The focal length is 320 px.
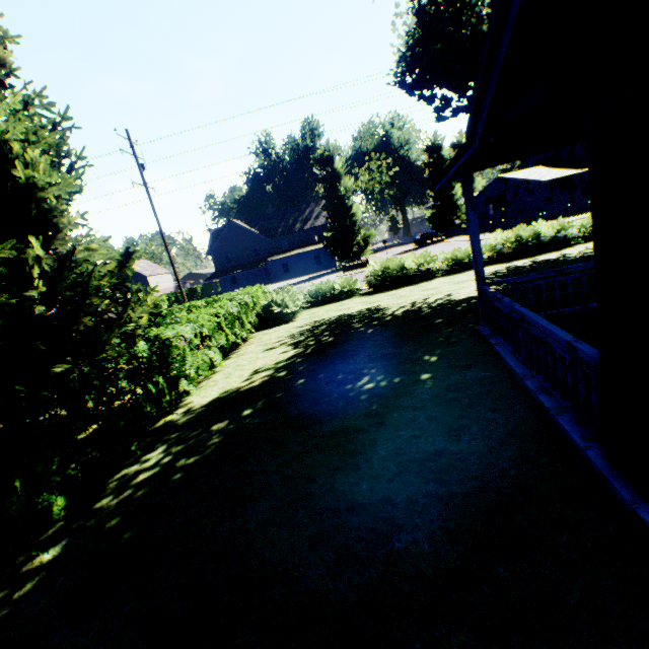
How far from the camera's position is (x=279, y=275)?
49.8 m

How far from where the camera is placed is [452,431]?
448cm

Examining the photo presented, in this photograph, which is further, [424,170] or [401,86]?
[424,170]

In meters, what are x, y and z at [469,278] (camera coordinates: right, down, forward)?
(6.67, -2.13, 14.97)

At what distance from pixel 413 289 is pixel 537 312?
25.2 feet

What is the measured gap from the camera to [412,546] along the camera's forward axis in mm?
3004

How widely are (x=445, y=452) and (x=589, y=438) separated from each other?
1.51 meters

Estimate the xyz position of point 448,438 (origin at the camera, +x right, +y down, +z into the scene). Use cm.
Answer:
(167, 153, 435)

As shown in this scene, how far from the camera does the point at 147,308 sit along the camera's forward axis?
8.32 m

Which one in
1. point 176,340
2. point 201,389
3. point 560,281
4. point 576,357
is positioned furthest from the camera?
point 560,281

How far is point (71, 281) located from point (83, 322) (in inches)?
34.8

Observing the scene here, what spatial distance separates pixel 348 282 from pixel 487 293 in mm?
11285

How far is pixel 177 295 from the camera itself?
55656mm

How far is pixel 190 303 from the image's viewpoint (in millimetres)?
19016

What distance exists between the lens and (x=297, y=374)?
8164mm

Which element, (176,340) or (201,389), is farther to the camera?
(201,389)

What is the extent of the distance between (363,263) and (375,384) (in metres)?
28.8

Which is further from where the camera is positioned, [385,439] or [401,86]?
[401,86]

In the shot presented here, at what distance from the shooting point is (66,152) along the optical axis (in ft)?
27.8

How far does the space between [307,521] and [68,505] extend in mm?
4096

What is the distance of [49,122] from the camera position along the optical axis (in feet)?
24.4

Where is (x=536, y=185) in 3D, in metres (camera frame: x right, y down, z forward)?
(25.31, -16.61, 38.66)

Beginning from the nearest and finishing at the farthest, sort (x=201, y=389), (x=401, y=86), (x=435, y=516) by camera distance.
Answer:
1. (x=435, y=516)
2. (x=201, y=389)
3. (x=401, y=86)
